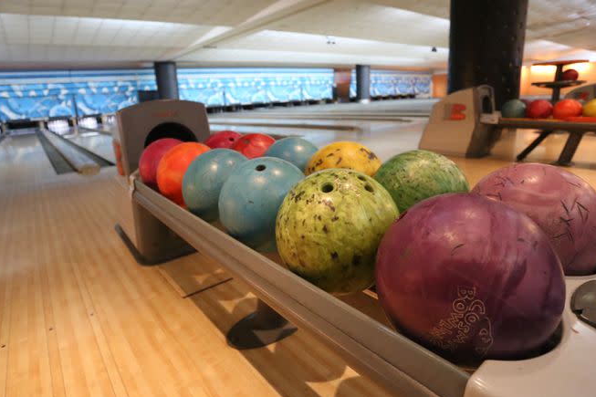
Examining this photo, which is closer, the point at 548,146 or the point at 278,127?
the point at 548,146

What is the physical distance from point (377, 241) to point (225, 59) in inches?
571

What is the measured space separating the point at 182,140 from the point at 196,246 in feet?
4.80

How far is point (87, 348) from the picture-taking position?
123 cm

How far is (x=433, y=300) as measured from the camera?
0.60m

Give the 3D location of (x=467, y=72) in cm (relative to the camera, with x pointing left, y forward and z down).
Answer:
(-194, 427, -145)

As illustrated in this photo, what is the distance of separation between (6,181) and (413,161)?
480 centimetres

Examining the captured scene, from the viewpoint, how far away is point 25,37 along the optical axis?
8156 millimetres

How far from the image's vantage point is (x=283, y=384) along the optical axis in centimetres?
105

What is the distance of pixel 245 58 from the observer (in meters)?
14.2

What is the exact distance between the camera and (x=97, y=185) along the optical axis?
3673 mm

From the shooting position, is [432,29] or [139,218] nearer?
[139,218]

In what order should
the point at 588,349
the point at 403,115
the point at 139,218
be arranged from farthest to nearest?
the point at 403,115, the point at 139,218, the point at 588,349

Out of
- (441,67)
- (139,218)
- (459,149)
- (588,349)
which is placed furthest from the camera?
(441,67)

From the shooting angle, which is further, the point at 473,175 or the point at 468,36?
the point at 468,36

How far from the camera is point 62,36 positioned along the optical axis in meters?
8.36

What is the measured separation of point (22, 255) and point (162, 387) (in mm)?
1534

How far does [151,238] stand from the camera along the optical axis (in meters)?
1.85

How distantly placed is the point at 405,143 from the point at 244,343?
4.14 m

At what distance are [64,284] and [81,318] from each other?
14.6 inches

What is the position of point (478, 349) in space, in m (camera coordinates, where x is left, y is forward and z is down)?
(-0.28, 0.59, 0.23)

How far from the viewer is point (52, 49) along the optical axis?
9.65 metres

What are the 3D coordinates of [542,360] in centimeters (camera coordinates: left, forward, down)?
(-34, 54, 23)
